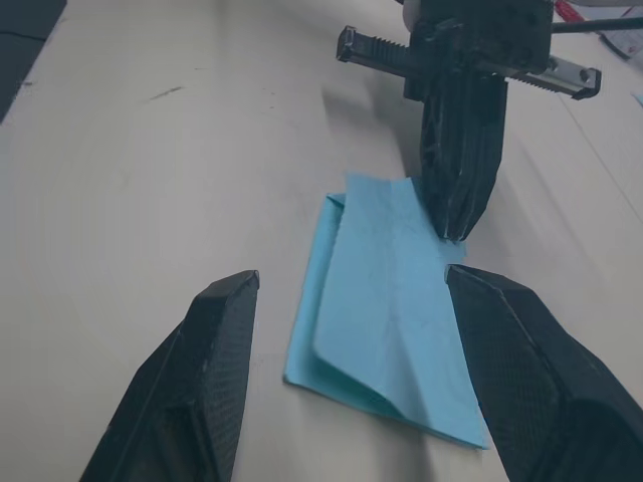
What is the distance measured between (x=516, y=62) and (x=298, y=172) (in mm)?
99

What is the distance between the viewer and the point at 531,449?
6.4 centimetres

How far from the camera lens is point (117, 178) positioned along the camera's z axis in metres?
0.126

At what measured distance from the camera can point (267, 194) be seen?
0.484 feet

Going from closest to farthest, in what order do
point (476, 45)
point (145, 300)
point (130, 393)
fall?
point (130, 393), point (145, 300), point (476, 45)

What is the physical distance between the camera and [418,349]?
134mm

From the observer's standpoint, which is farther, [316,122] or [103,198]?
[316,122]

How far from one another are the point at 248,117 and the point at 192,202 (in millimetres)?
51

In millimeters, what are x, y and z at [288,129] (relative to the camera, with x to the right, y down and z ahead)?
(-14, -47, 171)

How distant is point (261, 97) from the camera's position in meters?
0.174

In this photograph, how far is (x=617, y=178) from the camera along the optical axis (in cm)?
32.7

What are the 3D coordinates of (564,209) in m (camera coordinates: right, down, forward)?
(0.155, -0.018, 0.249)

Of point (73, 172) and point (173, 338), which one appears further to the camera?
point (73, 172)

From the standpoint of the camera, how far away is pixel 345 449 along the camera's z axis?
111 millimetres

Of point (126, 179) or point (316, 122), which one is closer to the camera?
point (126, 179)

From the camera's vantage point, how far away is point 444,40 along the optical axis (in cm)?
16.8

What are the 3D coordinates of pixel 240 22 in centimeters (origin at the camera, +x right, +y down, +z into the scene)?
(-4.0, -10.7, 19.5)

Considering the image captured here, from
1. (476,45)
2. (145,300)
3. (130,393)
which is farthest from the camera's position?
(476,45)

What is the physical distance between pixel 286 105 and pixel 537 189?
0.167 m

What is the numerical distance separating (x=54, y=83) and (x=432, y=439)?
173 millimetres

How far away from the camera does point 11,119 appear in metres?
0.121

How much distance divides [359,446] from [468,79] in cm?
14.8

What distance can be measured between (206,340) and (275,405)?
5.2cm
